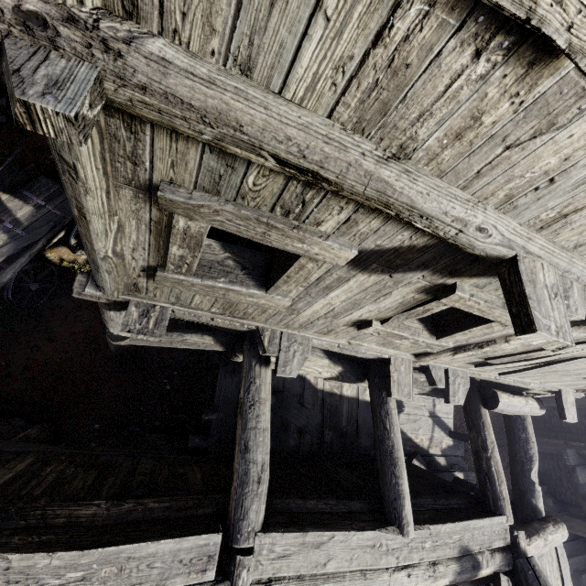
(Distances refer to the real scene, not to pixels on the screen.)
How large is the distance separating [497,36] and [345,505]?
494 centimetres

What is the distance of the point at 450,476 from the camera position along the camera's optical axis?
820cm

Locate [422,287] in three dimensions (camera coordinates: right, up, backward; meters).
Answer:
(1.20, 0.05, -2.71)

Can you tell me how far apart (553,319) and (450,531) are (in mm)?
4061

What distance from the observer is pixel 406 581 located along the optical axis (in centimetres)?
366

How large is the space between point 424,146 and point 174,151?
4.09 ft

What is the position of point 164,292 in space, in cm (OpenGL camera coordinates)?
(-142, 1, -324)

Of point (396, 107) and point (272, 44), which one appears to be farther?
point (396, 107)

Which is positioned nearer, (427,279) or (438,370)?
(427,279)

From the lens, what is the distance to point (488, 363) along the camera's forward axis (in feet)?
15.3

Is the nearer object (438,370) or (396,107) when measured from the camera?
(396,107)

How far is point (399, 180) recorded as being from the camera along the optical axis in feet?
4.84

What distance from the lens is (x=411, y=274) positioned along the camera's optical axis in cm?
249

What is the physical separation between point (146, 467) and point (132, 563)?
212 centimetres

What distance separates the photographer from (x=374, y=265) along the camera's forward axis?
241 cm

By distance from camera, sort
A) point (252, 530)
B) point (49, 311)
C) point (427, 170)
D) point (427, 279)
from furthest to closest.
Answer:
point (49, 311)
point (252, 530)
point (427, 279)
point (427, 170)

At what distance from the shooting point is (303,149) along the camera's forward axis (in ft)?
4.31

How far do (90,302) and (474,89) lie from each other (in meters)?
9.11

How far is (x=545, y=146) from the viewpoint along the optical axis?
1.37 metres

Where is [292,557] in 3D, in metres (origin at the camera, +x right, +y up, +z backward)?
(-0.01, -2.89, -3.20)

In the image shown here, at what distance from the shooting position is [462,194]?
1.62 meters

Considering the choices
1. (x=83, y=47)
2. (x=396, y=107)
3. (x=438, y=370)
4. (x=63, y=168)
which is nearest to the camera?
(x=83, y=47)

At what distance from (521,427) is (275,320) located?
6.80 m
